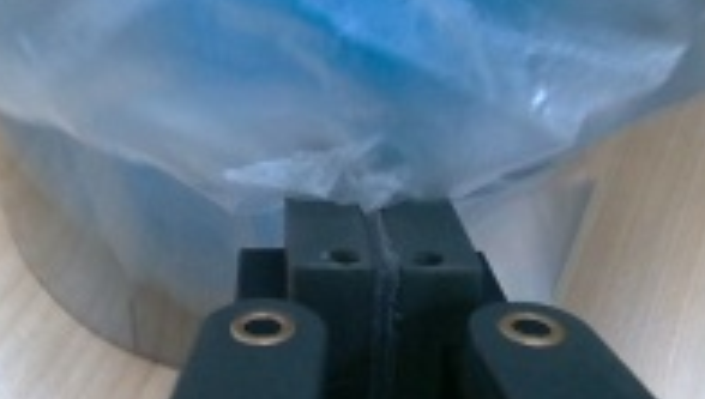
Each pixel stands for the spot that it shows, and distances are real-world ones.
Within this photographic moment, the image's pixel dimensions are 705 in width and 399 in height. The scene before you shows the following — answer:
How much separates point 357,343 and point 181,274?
8.5cm

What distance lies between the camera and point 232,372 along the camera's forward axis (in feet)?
0.24

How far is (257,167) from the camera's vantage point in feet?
0.39

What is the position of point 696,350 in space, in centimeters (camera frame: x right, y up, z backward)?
(10.6, -4.7, -24.6)

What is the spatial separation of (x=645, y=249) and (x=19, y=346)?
7.70 inches

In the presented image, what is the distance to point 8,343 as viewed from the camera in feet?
0.66

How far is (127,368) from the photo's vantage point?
20.4 centimetres

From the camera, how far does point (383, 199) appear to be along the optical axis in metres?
0.12

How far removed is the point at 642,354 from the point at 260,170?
0.548ft

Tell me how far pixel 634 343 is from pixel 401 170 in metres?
0.15

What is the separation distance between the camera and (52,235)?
18.5 cm

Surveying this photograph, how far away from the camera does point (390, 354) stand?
0.304 ft

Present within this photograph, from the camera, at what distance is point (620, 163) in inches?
10.98

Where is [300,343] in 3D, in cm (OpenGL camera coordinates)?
(-0.5, -1.5, -7.9)

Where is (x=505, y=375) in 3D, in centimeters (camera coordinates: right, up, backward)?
(1.4, -1.7, -7.4)

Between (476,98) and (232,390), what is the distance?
0.07 m

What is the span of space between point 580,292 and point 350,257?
0.558 feet

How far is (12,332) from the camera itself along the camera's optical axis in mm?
202
